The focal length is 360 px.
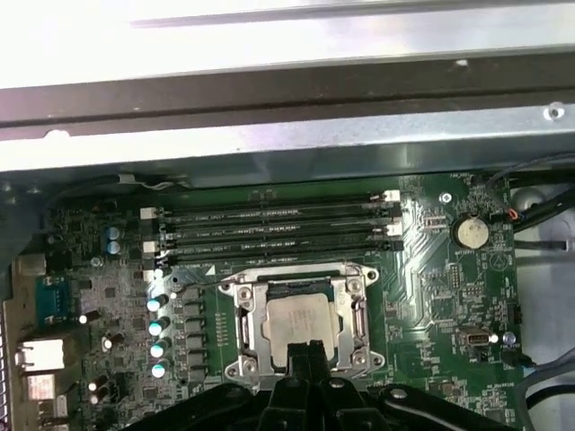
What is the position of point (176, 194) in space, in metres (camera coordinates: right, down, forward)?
(-0.070, -0.016, 0.228)

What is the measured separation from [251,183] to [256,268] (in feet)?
0.178

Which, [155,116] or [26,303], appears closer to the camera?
[155,116]

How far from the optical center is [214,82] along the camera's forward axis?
0.080 meters

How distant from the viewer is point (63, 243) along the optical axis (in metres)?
0.227

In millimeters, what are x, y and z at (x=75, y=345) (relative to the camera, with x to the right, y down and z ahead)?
(-126, 76, 213)

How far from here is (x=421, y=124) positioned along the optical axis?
81mm

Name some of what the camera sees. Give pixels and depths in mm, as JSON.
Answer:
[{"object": "coin battery", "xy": [469, 231], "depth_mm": 226}, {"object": "silvery cpu cover", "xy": [243, 316], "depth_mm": 224}]

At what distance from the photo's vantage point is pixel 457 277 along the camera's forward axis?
0.231 meters

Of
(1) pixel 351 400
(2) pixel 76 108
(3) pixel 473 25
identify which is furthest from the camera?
(3) pixel 473 25

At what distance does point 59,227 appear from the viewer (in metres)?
0.227

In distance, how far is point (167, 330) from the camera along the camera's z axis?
0.747 ft

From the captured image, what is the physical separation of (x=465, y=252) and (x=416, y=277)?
0.037 meters

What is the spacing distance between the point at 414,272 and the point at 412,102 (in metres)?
0.171

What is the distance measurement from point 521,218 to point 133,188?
0.253 meters

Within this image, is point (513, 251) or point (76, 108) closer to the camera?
point (76, 108)

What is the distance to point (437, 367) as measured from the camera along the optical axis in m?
0.230

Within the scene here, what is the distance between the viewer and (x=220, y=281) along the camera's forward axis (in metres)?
0.227
